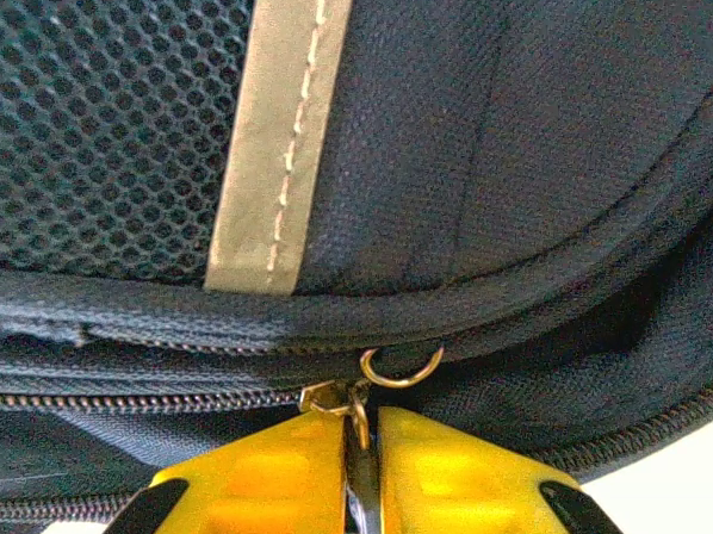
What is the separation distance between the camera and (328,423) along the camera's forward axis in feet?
0.270

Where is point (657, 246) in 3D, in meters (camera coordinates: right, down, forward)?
(0.068, -0.005, 0.105)

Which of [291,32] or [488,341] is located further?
[488,341]

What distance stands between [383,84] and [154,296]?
5.2 centimetres

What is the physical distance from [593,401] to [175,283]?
92 mm

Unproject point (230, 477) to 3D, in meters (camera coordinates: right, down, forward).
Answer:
(-0.018, 0.030, 0.067)

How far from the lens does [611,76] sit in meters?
0.087

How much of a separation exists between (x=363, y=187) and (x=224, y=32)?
3.2 centimetres

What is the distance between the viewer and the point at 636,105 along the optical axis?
0.090 meters

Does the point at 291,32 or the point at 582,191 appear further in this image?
the point at 582,191

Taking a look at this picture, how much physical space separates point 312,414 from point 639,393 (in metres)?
0.075

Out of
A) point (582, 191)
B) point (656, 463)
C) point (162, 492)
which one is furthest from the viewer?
point (656, 463)

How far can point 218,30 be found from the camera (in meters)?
0.071

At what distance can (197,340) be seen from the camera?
0.269 feet

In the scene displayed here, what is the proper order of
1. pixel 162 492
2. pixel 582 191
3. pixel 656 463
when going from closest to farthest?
pixel 162 492 < pixel 582 191 < pixel 656 463

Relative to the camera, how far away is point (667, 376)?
105mm

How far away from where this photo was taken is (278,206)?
8.0 centimetres

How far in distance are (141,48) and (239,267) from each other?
3.7 centimetres

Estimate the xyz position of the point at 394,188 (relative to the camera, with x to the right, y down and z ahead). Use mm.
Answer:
(6, -13, 81)

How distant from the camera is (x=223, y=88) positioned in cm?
7.3

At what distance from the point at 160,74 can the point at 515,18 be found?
0.059m

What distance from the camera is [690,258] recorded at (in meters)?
0.109

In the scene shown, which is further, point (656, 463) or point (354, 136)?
point (656, 463)
